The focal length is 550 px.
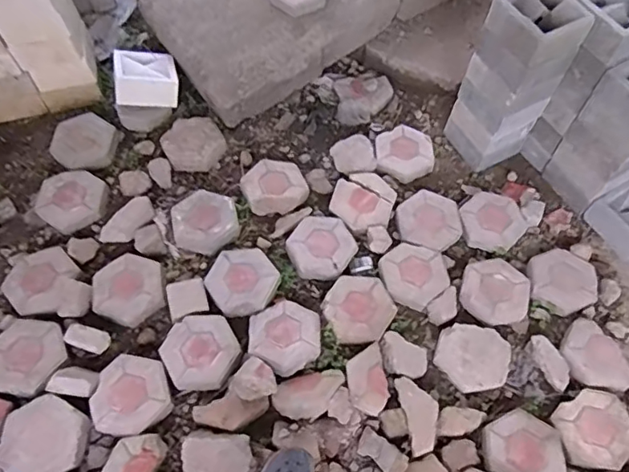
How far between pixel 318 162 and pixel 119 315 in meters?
0.794

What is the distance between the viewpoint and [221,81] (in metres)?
1.828

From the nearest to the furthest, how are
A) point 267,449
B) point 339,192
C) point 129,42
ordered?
1. point 267,449
2. point 339,192
3. point 129,42

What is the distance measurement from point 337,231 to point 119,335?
0.699 metres

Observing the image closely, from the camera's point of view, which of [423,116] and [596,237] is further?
[423,116]

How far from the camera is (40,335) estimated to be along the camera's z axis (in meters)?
1.505

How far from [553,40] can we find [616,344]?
2.764 feet

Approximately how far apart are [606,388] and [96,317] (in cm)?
139.8

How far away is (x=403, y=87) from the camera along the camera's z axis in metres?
1.995

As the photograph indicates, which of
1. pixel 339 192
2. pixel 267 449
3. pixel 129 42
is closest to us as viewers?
pixel 267 449

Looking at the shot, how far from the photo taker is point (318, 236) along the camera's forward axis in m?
1.700

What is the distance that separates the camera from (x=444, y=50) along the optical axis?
1.980 m

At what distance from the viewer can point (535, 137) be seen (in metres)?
1.774

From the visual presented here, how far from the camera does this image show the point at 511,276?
1623 mm

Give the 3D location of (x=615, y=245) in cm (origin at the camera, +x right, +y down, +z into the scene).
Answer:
(93.4, 2.9, 167.7)

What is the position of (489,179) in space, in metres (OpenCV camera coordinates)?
(0.598, -0.193, 1.856)

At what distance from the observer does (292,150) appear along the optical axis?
1.871 metres

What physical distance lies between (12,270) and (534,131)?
1.659 meters

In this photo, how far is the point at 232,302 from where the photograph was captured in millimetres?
1551

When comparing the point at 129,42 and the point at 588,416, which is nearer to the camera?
the point at 588,416

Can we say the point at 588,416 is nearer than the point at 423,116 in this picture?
Yes

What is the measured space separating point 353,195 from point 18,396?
1.092 m

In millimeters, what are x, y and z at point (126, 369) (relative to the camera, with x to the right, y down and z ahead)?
(-493, 351, 1459)
